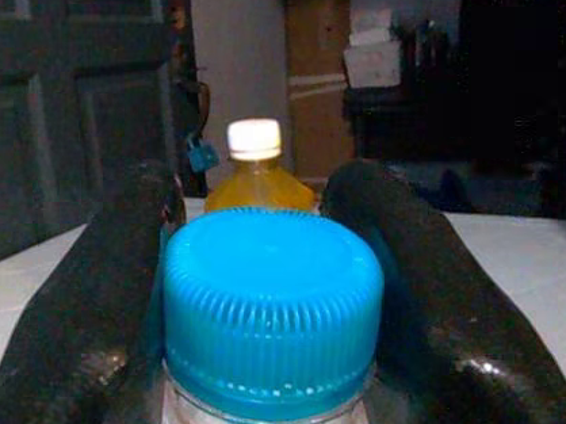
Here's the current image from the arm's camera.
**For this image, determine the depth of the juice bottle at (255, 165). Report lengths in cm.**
The juice bottle at (255, 165) sits about 31.1 centimeters away.

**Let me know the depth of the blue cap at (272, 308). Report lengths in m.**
The depth is 0.062 meters.

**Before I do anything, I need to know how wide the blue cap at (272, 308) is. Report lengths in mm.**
Something like 26 millimeters.

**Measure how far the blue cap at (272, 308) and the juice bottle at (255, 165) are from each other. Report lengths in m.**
About 0.250 meters apart.

